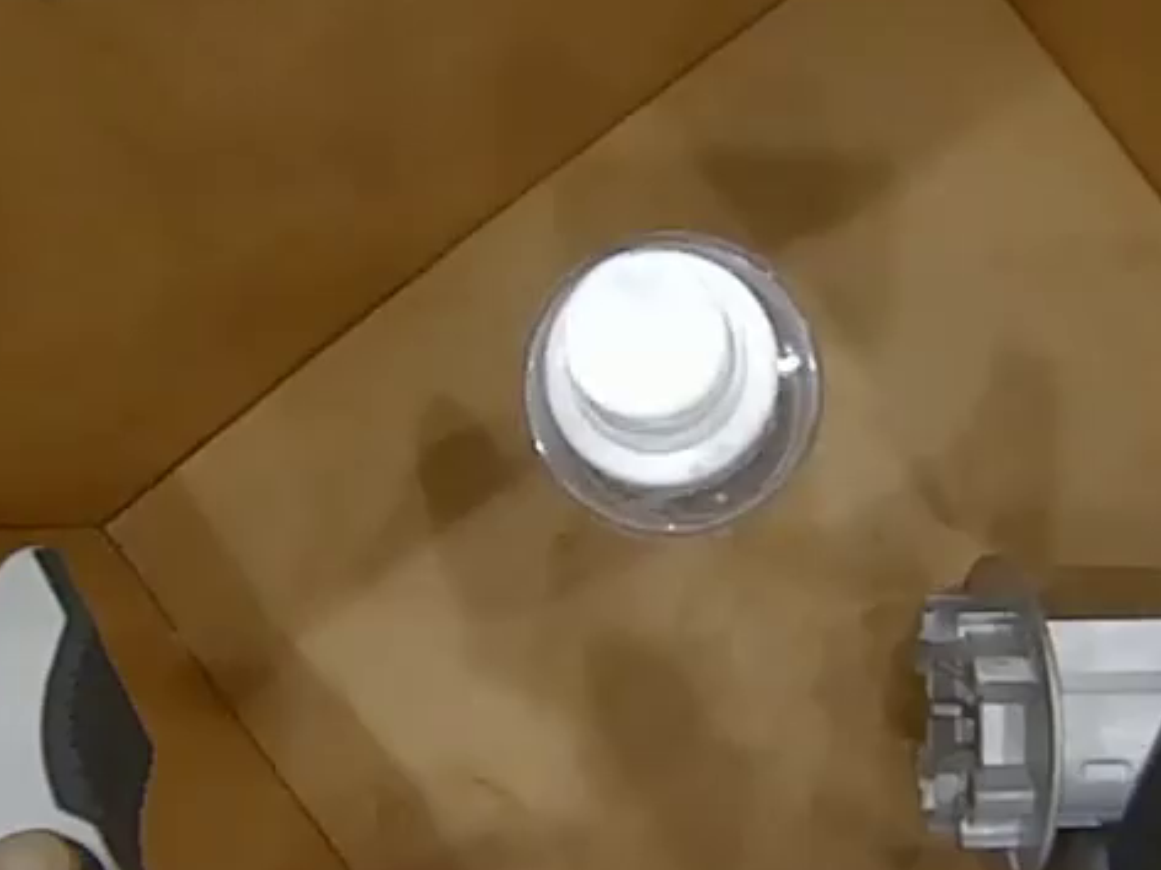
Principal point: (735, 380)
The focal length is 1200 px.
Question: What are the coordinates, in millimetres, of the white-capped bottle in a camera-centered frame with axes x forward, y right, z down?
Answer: (248, -6, -13)

